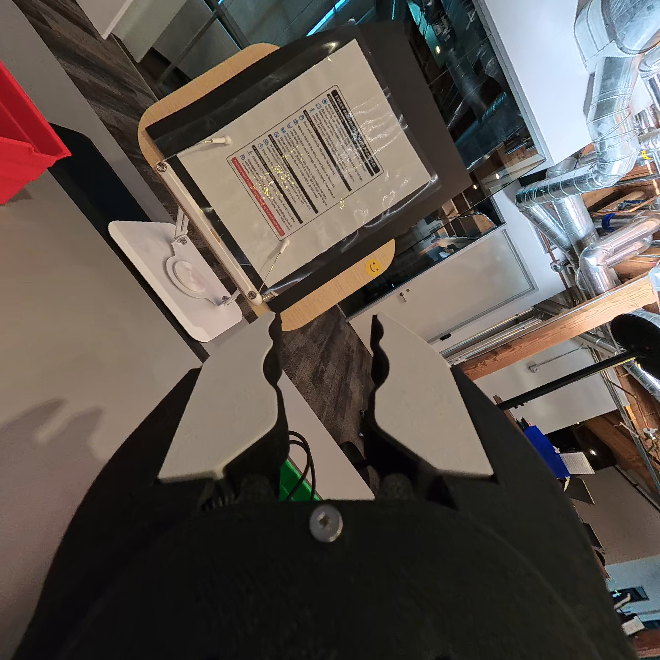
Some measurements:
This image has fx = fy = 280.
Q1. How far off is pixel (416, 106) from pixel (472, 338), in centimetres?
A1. About 469.4 centimeters.

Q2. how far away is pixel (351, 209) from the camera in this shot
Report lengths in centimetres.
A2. About 39.8 centimeters.

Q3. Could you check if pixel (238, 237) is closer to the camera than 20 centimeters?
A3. No.

